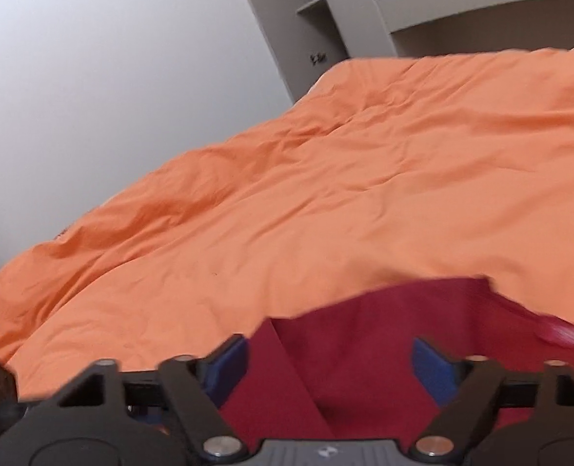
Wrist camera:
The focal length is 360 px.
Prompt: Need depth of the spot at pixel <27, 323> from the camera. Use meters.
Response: Looks like 0.527 m.

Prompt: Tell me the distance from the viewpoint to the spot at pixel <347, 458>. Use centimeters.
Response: About 5.1 cm from the camera.

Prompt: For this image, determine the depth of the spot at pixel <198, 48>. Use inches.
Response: Around 60.6 in.

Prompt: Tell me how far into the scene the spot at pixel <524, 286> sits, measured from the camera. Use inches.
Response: The camera is 9.2 in from the spot at pixel <524, 286>.

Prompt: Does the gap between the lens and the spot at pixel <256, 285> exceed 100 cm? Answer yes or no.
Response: No.

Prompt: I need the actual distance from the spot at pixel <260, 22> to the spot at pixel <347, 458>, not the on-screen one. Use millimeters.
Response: approx 2006 mm

